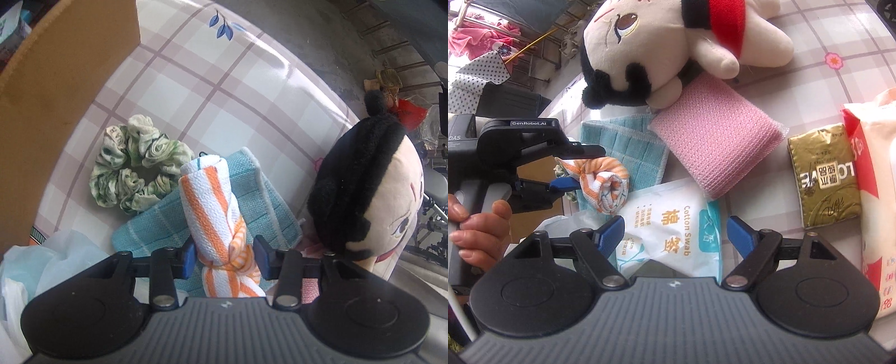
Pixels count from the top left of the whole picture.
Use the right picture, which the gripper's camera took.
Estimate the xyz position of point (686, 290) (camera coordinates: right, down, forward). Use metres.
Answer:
(0.004, 0.036, 0.059)

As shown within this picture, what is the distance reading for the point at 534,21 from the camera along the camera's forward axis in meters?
1.092

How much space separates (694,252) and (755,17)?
0.217 metres

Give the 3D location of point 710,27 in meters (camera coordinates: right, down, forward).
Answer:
(0.032, -0.126, 0.144)

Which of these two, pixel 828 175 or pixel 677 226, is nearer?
pixel 828 175

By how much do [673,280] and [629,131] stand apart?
0.209m

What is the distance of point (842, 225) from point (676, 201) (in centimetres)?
15.8

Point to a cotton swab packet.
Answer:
(672, 224)

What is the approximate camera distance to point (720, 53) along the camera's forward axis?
14.4 cm

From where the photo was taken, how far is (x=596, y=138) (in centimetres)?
27.1

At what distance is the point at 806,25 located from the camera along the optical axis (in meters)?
0.149

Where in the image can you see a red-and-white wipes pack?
[874, 182]

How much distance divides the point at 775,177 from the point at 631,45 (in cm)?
16.8

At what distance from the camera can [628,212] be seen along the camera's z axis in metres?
0.224

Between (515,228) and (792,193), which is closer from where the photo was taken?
(792,193)

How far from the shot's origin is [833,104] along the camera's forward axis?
0.143 meters

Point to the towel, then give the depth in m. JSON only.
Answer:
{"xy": [605, 182], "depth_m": 0.216}

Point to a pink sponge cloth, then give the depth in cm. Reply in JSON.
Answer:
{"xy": [717, 140], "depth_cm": 16.5}

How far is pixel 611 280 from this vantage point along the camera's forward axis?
0.207 feet

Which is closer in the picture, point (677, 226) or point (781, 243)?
point (781, 243)

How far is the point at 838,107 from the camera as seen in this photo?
0.140m

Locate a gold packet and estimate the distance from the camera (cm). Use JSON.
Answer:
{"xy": [823, 174], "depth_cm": 13.0}
